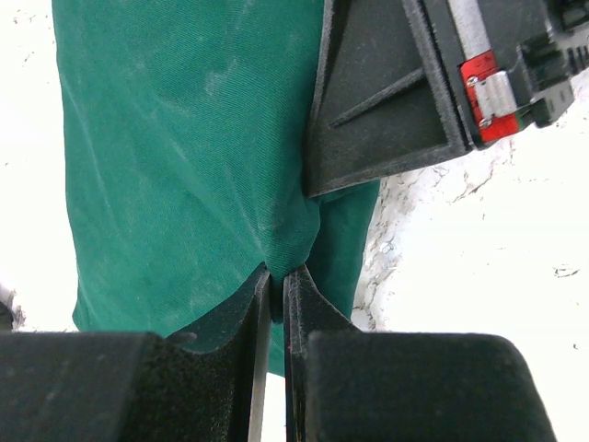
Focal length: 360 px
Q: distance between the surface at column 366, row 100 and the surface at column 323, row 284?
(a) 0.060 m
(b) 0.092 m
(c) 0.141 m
(b)
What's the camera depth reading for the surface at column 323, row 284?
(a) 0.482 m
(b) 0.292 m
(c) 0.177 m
(c)
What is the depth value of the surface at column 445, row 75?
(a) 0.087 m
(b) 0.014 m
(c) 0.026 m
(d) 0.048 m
(a)
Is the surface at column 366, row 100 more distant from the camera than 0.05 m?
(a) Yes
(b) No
(a)
